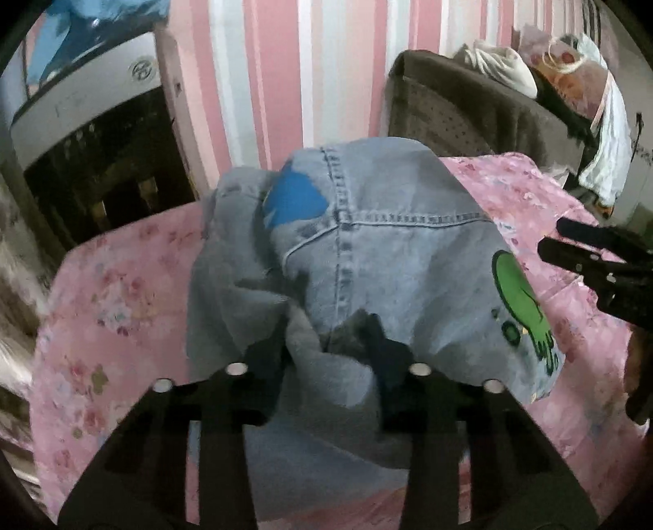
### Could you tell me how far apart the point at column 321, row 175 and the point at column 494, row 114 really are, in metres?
0.551 m

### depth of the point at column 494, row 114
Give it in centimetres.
41.9 cm

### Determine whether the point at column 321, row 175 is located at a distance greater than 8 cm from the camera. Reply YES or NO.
YES

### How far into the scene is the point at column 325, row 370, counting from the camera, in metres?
0.089 m

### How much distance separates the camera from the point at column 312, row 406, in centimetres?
8.8 cm

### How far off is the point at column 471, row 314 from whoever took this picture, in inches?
4.6 in

